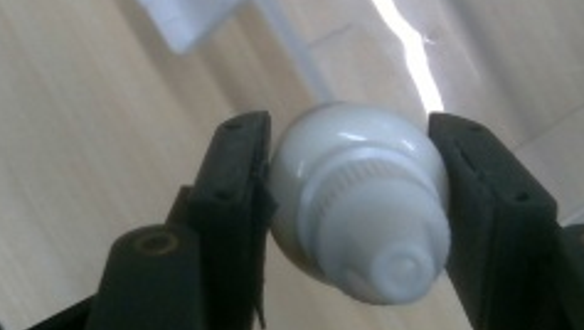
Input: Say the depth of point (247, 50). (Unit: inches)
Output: 10.3
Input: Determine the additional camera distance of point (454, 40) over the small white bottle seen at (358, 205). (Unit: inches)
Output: 7.6
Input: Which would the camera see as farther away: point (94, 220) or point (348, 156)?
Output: point (94, 220)
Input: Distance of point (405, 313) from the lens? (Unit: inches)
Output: 11.1
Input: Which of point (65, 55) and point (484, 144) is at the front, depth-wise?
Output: point (484, 144)
